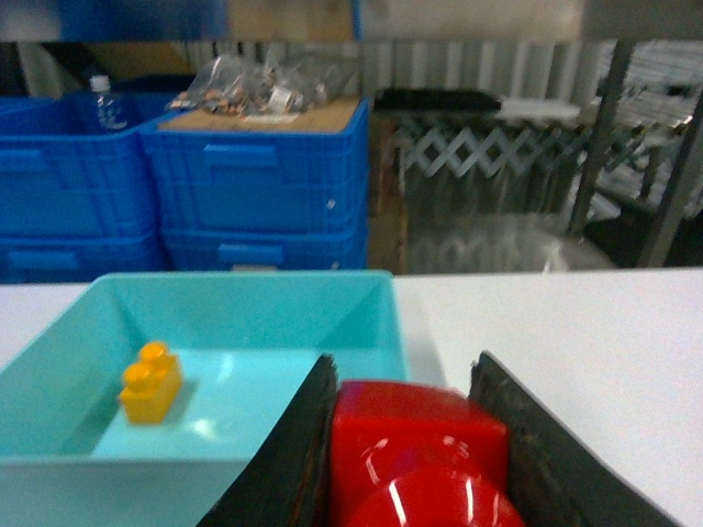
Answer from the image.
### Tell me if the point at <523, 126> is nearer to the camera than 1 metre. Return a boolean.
false

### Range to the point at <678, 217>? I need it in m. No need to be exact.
1.01 metres

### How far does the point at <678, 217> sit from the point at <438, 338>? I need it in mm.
825 millimetres

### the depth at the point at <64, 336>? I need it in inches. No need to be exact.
16 inches

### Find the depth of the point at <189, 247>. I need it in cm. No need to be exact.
71 centimetres

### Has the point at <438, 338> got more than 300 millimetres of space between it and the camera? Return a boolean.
true

